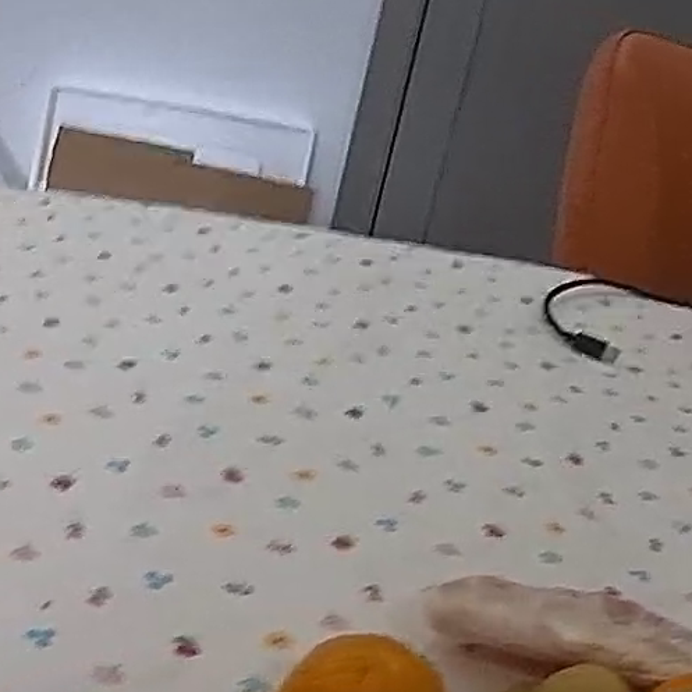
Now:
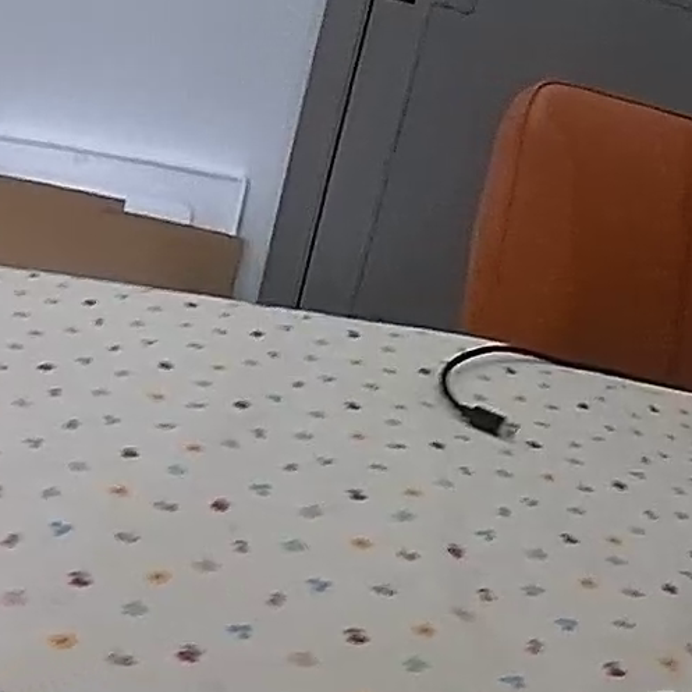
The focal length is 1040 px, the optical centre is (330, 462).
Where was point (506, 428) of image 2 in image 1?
[609, 352]
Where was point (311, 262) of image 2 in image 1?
[379, 212]
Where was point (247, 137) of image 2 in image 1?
[313, 89]
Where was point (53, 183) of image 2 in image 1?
[122, 135]
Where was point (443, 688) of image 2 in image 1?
[576, 579]
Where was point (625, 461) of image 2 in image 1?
out of view
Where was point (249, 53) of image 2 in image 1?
[317, 7]
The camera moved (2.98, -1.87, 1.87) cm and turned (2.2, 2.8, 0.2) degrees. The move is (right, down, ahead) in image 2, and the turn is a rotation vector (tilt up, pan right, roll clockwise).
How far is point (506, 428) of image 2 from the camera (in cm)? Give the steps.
Same point in image 1: (609, 352)
Lens distortion: too large to triangulate
Estimated depth ≈ 49.5 cm
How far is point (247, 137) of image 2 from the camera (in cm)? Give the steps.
Same point in image 1: (313, 89)
Lens distortion: too large to triangulate
Estimated depth ≈ 168.0 cm
